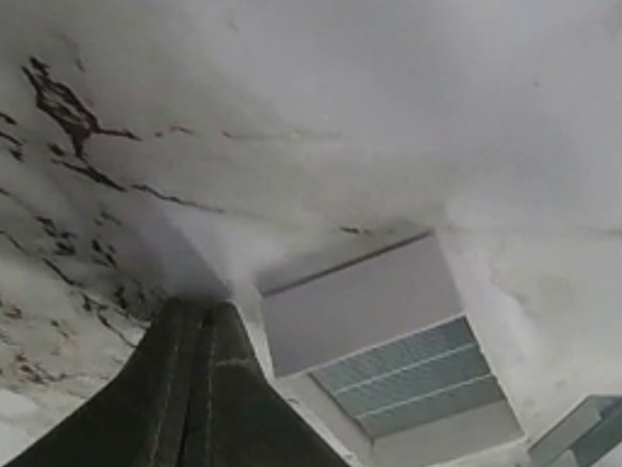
<question>I'd like the distance from the camera to the spot at (523, 173). Reply in plain English.</question>
<answer>It's 0.14 m away.</answer>
<question>Work out how far the spot at (341, 373) is from the camera's viewpoint. Reply in plain English.</question>
<answer>Around 0.17 m.</answer>
<question>Can you tell how far the spot at (168, 375) is from the camera? Reply in plain English.</question>
<answer>Estimated at 0.11 m.</answer>
<question>From where this photo was taken, how far away is the spot at (139, 426)? Reply in plain English.</question>
<answer>Looks like 0.09 m.</answer>
<question>How far away from the viewer does the spot at (1, 302) sit? Reply in plain English.</question>
<answer>0.14 m from the camera.</answer>
<question>distance the spot at (523, 173) and the spot at (341, 373)
Reply in plain English.</question>
<answer>0.05 m or so.</answer>
<question>How far is the spot at (487, 341) from where the picture was taken? Reply in plain English.</question>
<answer>About 0.18 m.</answer>
<question>What is the distance between the camera and the spot at (176, 392)? Reply in plain English.</question>
<answer>0.10 m.</answer>
